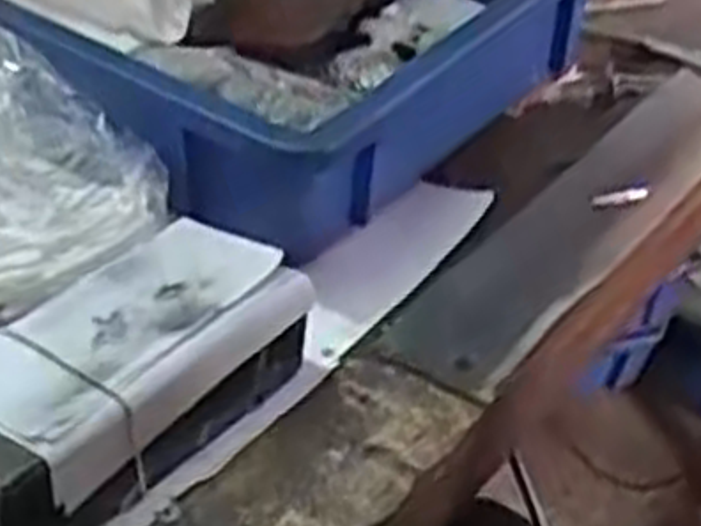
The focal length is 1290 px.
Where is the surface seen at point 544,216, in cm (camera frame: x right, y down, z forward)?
(8.9, -2.1, 60.3)

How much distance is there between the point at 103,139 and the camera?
21.57 inches

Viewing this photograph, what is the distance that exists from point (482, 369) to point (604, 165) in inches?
7.35

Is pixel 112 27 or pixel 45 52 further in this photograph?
pixel 112 27

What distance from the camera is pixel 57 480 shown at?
385mm

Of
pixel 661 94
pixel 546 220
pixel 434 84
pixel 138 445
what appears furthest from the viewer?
pixel 661 94

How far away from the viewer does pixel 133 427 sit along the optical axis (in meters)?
0.41

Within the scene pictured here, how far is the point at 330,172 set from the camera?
51.1 centimetres

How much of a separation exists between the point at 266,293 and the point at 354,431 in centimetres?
6.0

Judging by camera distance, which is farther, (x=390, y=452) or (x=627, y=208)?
(x=627, y=208)

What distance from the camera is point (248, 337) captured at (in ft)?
1.47

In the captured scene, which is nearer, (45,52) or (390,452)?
(390,452)

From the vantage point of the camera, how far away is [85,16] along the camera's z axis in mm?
638

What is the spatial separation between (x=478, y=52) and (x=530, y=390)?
15.4 centimetres

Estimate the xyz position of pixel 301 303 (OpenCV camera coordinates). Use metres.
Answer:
(-0.018, 0.015, 0.470)

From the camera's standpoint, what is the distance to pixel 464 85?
0.57 metres

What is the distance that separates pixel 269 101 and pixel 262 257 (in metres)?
0.16

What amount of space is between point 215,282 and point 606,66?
369mm

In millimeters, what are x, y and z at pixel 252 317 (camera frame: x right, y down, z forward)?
(-34, 19, 449)

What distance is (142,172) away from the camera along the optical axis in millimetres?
539

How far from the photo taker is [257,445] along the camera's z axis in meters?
0.46

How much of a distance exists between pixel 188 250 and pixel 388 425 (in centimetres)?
9.8

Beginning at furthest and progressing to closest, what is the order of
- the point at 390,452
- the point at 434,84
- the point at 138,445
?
the point at 434,84
the point at 390,452
the point at 138,445
